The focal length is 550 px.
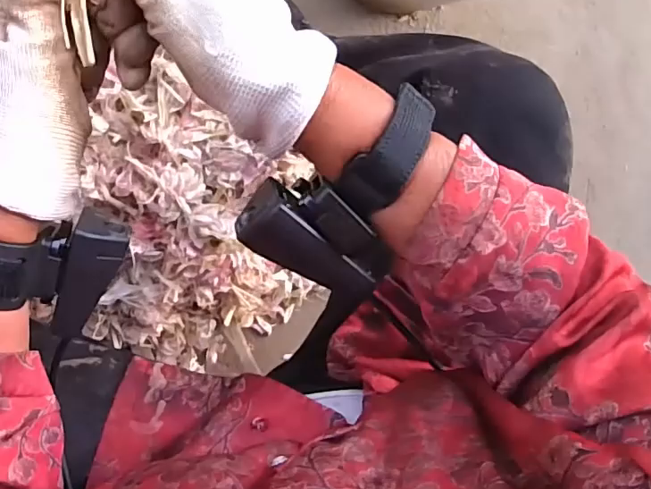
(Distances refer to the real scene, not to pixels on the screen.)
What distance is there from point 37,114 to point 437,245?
0.623ft

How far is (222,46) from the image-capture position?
0.675 feet

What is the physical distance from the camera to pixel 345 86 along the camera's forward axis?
0.233 metres

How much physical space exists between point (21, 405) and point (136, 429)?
0.119 m

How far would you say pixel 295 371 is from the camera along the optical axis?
472 millimetres

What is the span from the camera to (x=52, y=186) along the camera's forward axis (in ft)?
0.735

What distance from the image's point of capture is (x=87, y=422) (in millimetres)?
337

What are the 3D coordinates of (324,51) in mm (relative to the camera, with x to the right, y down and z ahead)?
(2, -83, 230)

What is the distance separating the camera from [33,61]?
19.7 centimetres

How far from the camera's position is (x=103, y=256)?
26.1 cm

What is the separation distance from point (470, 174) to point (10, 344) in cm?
23.9

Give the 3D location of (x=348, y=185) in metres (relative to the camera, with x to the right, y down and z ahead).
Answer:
(0.010, -0.026, 0.248)

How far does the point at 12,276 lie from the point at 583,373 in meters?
0.270

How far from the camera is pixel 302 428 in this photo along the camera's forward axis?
1.164ft

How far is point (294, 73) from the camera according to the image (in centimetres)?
21.8

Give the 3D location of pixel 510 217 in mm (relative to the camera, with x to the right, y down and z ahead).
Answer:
(90, -11, 253)
